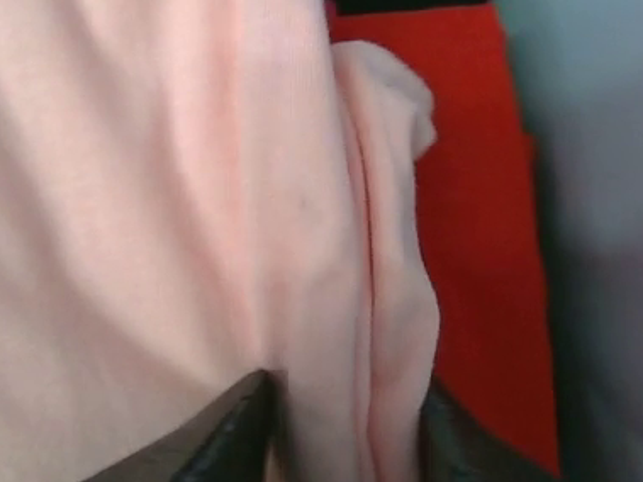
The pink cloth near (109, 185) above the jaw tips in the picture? Yes.
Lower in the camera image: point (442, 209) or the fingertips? In the camera image, the fingertips appear lower than point (442, 209).
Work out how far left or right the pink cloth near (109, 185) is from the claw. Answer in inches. About 2.1 inches to the left, I think.
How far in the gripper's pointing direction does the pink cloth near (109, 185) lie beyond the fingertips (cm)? About 3.9 centimetres.
